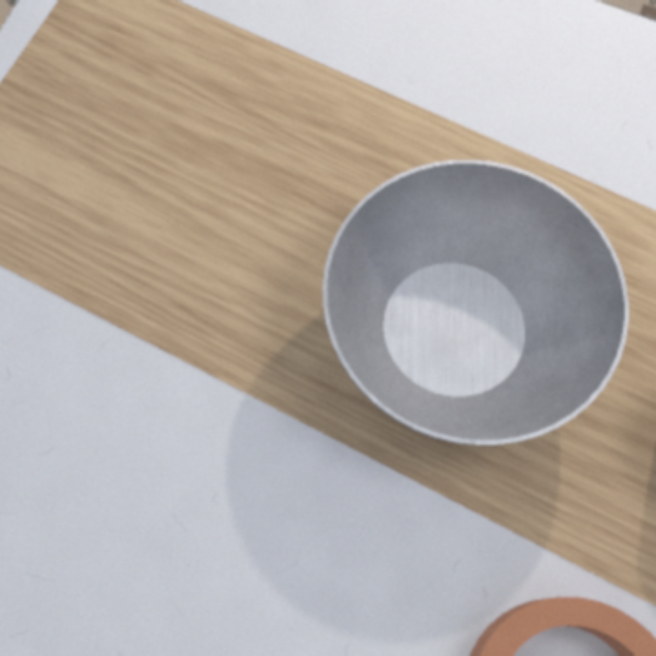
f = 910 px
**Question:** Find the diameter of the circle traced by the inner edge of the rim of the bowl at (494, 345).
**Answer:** 15cm

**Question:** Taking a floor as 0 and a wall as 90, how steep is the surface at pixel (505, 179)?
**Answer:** 75 deg

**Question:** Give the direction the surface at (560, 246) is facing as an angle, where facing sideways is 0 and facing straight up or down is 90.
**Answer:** 32 deg

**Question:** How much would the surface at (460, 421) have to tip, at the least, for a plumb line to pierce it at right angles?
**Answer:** 51 deg

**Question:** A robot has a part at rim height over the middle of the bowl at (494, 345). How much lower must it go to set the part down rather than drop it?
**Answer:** 5cm

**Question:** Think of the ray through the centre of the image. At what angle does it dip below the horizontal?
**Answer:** 72 deg

